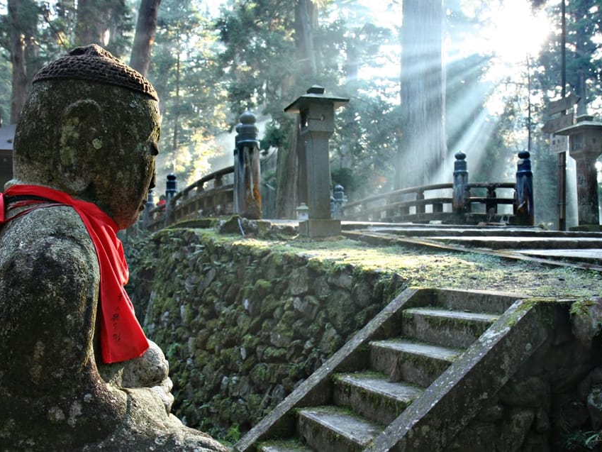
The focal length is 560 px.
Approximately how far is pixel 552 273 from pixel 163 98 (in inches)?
1081

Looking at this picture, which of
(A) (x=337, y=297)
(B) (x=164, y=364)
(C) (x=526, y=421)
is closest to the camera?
(B) (x=164, y=364)

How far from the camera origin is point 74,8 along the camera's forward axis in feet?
60.6

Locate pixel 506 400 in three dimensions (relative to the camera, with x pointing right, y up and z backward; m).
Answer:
(1.13, -0.96, -3.15)

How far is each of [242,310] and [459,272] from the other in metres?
2.83

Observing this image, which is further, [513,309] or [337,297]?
[337,297]

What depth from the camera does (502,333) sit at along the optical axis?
3102 millimetres

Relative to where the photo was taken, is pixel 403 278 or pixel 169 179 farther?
pixel 169 179

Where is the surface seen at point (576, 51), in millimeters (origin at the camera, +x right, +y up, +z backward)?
(13406, 8508, -27859)

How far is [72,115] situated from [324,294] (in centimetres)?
339

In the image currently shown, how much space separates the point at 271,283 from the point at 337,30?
70.7ft

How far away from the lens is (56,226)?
6.77 feet

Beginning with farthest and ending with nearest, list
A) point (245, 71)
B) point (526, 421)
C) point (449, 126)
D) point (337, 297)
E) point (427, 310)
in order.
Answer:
point (449, 126) > point (245, 71) > point (337, 297) > point (427, 310) > point (526, 421)

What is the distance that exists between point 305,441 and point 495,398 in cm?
128

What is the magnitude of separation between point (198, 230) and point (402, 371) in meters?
6.61

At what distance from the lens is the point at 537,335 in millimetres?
3142

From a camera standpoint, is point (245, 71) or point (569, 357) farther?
point (245, 71)

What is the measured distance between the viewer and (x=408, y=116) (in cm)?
1676

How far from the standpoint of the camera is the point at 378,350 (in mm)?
4023

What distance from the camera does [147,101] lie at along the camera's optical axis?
2.51 metres

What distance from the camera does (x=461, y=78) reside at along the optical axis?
26.4 m

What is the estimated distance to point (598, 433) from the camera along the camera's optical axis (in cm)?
288

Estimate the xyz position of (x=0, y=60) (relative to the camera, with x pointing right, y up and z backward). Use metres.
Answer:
(-17.87, 9.82, -33.05)
